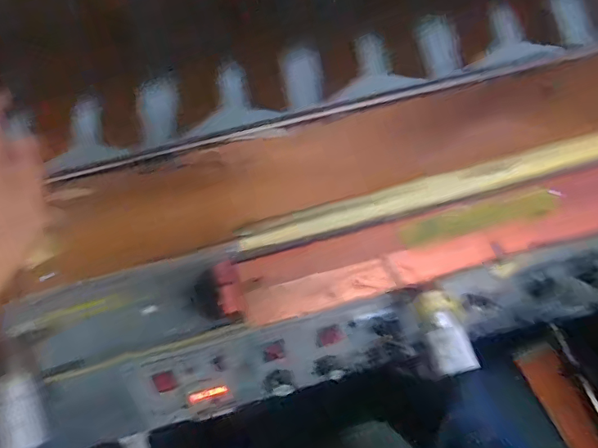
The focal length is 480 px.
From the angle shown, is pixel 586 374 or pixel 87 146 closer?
pixel 87 146

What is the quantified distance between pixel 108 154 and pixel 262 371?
28.2 centimetres

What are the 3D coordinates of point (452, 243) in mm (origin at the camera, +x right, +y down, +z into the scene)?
(120, 16, 402)

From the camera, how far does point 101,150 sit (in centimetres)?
37.3

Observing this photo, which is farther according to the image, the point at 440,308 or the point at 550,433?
the point at 550,433

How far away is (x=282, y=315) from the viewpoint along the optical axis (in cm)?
36.5

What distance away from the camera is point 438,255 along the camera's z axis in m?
0.395

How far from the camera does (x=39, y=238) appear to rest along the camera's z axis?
13.28 inches

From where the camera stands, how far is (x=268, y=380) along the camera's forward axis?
1.721 feet

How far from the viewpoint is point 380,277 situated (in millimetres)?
380

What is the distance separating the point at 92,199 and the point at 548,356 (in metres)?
0.898

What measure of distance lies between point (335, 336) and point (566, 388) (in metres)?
0.638

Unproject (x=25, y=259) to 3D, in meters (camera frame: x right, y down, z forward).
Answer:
(-0.197, 0.026, 0.327)

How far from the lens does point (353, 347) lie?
0.539 meters

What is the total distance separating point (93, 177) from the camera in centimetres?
37.0

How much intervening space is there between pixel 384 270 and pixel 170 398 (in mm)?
281

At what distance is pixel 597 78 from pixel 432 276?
225mm

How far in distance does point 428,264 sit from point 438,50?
191 mm

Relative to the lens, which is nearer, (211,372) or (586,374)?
(211,372)

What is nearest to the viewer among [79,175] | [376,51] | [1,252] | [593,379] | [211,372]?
[1,252]

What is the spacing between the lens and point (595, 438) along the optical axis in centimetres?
91.8

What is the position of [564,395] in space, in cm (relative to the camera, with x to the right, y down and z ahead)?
(48.2, 31.9, 94.5)

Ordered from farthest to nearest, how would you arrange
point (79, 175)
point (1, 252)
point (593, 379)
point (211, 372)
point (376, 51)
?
1. point (593, 379)
2. point (211, 372)
3. point (376, 51)
4. point (79, 175)
5. point (1, 252)
